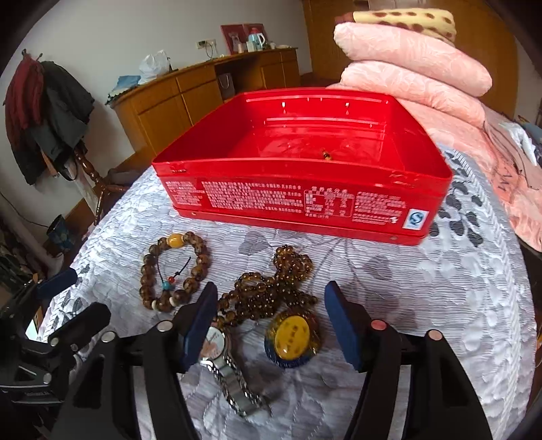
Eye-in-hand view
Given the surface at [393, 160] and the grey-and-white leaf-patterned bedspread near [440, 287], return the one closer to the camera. grey-and-white leaf-patterned bedspread near [440, 287]
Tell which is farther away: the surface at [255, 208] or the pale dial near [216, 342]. surface at [255, 208]
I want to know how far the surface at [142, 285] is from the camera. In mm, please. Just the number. 151
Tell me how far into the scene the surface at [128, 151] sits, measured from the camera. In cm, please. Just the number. 143.5
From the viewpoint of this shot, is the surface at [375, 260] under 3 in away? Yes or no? no
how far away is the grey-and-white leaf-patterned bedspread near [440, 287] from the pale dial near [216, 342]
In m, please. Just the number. 0.164
